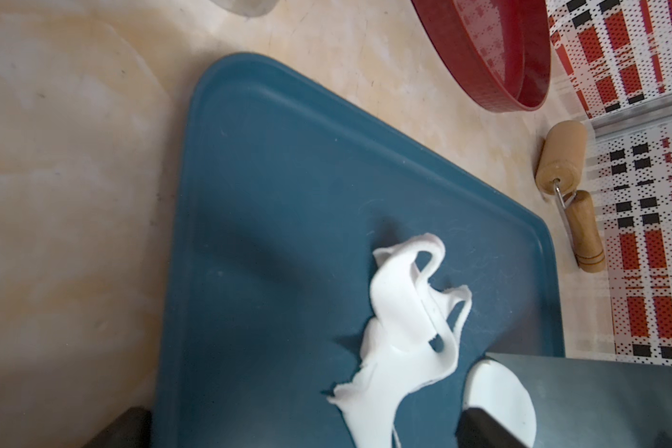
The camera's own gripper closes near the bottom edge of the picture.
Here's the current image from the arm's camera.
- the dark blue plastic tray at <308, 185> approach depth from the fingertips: 3 in
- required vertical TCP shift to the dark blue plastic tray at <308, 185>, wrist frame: up by 2 in
